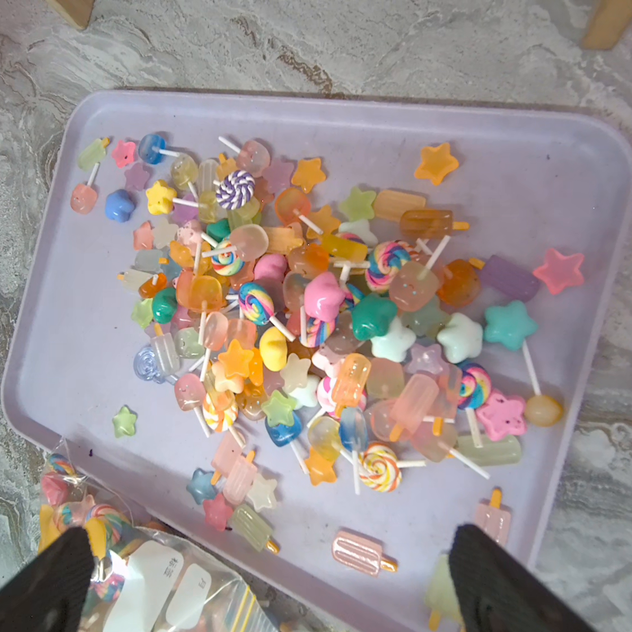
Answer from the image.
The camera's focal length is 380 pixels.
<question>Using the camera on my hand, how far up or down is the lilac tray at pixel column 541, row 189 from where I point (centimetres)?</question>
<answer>up 6.2</answer>
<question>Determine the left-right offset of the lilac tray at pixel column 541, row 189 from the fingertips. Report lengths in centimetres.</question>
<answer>right 14.2</answer>
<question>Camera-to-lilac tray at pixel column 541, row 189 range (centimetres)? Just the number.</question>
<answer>19.7</answer>
